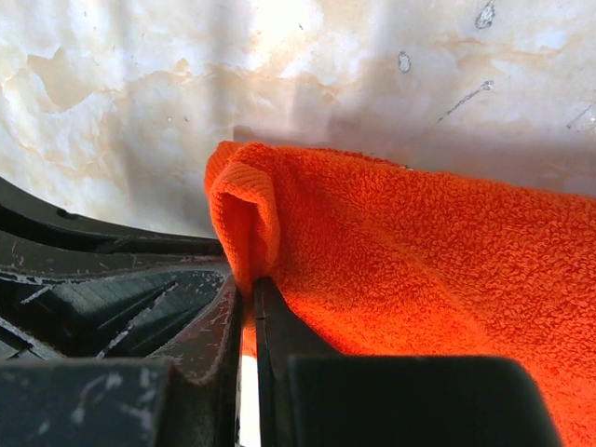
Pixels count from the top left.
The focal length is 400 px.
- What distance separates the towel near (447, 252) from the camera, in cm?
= 13.3
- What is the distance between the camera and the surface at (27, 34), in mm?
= 184
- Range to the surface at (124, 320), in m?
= 0.151
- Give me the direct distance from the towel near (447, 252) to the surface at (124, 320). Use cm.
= 12.0
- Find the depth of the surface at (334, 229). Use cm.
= 14.4
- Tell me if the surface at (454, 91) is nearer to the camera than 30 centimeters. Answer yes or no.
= Yes.
